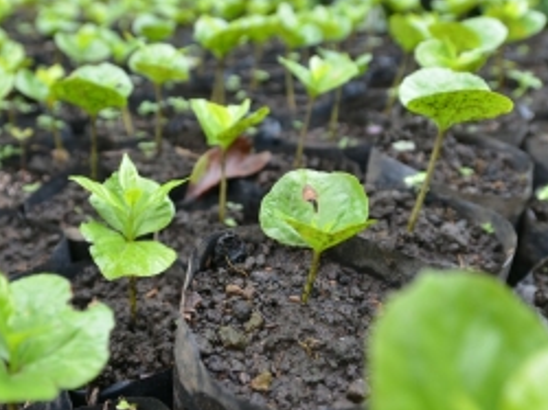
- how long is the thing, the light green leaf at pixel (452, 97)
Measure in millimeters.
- The physical length of the light green leaf at pixel (452, 97) comes to roughly 44 millimeters.
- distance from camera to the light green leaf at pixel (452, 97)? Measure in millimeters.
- The scene depth at the light green leaf at pixel (452, 97) is 308 millimeters.
